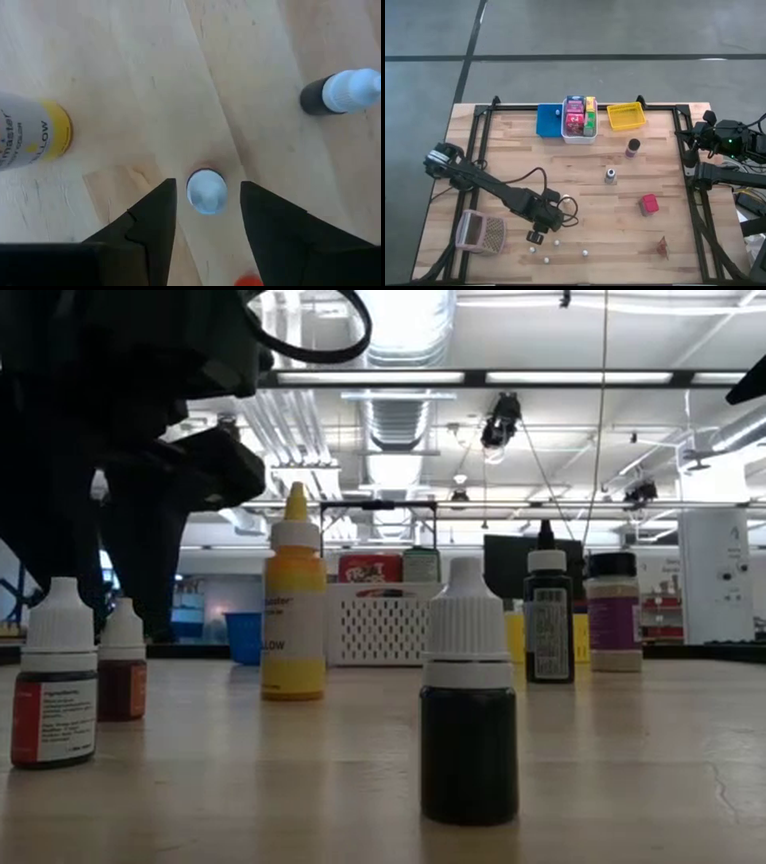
Question: Tell me how to nudge the arm so it's aiming right at the white nozzle cap @ (342,90). Reply in plain English.
Answer: Move 5.4 centimetres right and 4.1 centimetres up to align with the white nozzle cap @ (342,90).

Question: Along the approach direction, how far must the gripper still advance to reach the white nozzle cap @ (342,90)? Reply in plain English.
Answer: 1.0 centimetres in the pointing direction.

